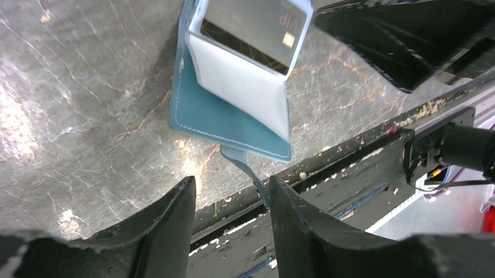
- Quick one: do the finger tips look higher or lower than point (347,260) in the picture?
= higher
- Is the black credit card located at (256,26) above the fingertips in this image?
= yes
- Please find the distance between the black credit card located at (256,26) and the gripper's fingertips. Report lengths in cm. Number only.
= 12.6
